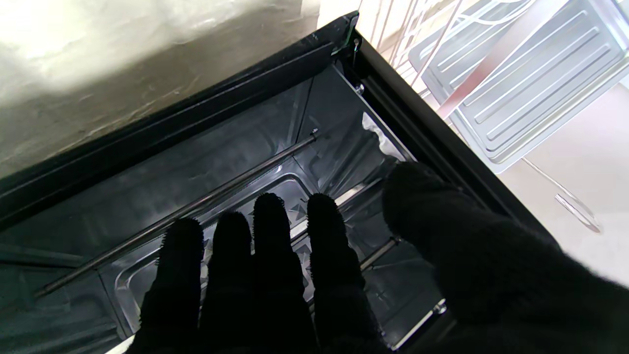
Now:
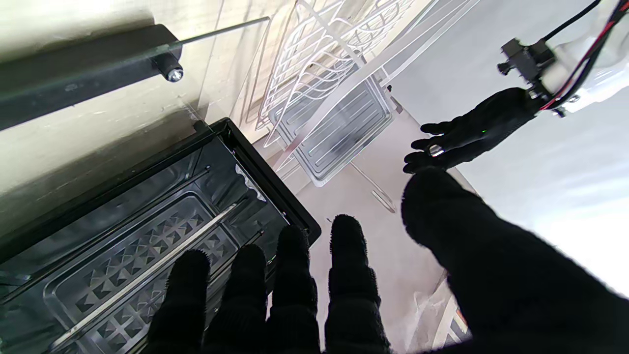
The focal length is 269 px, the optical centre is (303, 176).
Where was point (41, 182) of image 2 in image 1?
[49, 112]
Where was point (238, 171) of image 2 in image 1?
[366, 125]
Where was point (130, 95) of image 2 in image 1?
out of view
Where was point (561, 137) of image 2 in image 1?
out of view
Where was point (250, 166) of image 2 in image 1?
[392, 112]
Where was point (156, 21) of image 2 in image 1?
out of view
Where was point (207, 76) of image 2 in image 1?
out of view
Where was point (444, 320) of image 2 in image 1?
out of view
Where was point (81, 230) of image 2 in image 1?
[151, 208]
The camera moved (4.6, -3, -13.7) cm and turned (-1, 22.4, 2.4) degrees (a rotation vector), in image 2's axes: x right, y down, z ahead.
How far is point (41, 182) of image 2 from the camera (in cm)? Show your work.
Match in image 1: (49, 112)
Lens distortion: small
Corrected for the turn = (49, 112) rotated by (1, -22.4, -2.4) degrees = (-304, 77)
Shift in x = -304 − 41 = -345 px
Pixels from centre = -304 − 303 = -607 px
Depth = (focal length × move right − pixels from centre × move ahead) ÷ shift = (269 × 4.6 − (-607) × (-13.7)) ÷ (-345) = (1237.4 − 8315.9) ÷ (-345) = -7078.5 ÷ (-345) = 20.5 cm
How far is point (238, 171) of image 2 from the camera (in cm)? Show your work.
Match in image 1: (366, 125)
Lens distortion: small
Corrected for the turn = (366, 125) rotated by (1, -22.4, -2.4) degrees = (257, 120)
Shift in y = 120 − 171 = -51 px
Pixels from centre = 120 − 176 = -56 px
Depth = (focal length × move down − pixels from centre × move ahead) ÷ shift = (269 × (-3) − (-56) × (-13.7)) ÷ (-51) = (-807 − 767.2) ÷ (-51) = -1574.2 ÷ (-51) = 30.9 cm
